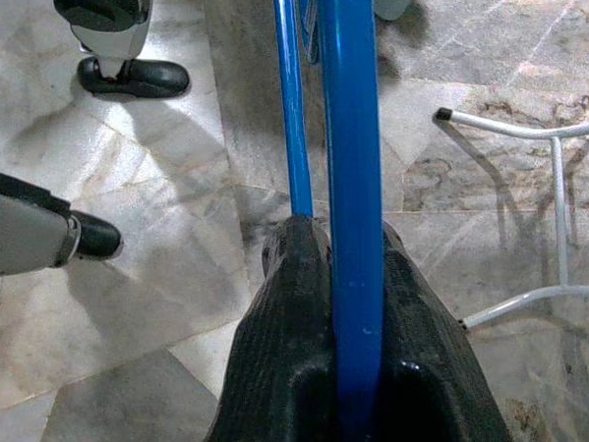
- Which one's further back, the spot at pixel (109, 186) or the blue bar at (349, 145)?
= spot at pixel (109, 186)
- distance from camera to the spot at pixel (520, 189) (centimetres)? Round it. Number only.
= 96
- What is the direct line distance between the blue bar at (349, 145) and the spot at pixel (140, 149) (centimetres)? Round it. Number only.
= 76
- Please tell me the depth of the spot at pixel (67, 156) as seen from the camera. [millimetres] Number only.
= 716
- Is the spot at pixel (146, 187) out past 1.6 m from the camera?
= no
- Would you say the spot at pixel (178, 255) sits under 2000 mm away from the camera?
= yes
